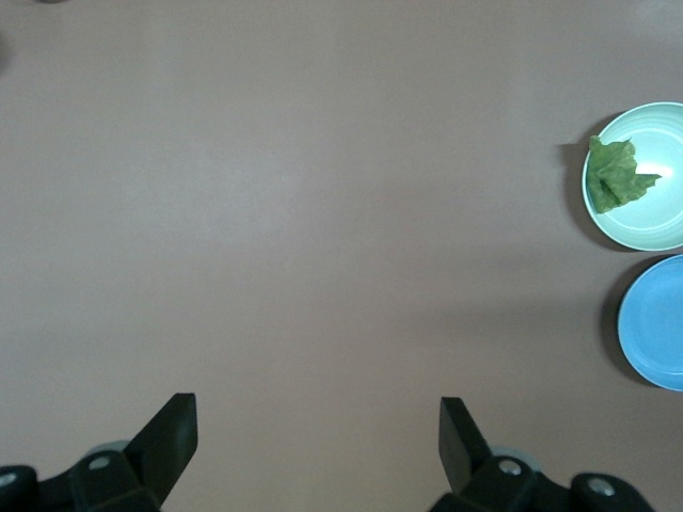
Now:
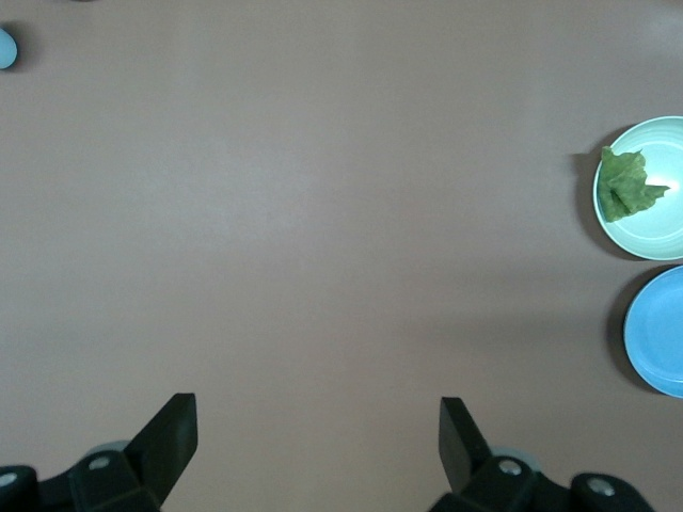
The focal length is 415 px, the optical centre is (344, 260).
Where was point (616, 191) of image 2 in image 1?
[605, 181]
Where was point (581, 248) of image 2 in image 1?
[571, 240]
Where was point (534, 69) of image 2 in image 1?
[518, 58]
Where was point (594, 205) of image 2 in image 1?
[584, 196]
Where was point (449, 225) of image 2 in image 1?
[436, 222]
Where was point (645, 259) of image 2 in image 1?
[637, 250]
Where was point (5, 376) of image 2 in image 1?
out of view
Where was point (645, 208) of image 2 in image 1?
[636, 198]
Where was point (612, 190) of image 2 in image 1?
[601, 180]
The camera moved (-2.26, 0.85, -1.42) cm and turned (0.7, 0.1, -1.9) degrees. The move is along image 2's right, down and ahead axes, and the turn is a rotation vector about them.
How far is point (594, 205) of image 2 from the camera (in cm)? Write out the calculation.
In image 1: (584, 196)
Lens distortion: small
With the camera's turn undone = (584, 196) rotated by (-0.7, -0.1, 1.9) degrees = (585, 209)
Parallax in x = 585 - 594 = -9 px, too small to triangulate
Depth by eye: about 58.8 cm
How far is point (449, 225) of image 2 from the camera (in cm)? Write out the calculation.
In image 1: (436, 222)
Lens distortion: small
With the camera's turn undone = (436, 222) rotated by (-0.7, -0.1, 1.9) degrees = (436, 230)
Parallax in x = 436 - 449 = -13 px
Pixels from centre = 436 - 344 = 92 px
Depth = (focal length * move right - pixels from centre * move ahead) / parallax = (415 * (-2.26) - 92 * (-1.42)) / (-13) = (-937.9 - (-130.64)) / (-13) = -807.26 / (-13) = 62.1 cm
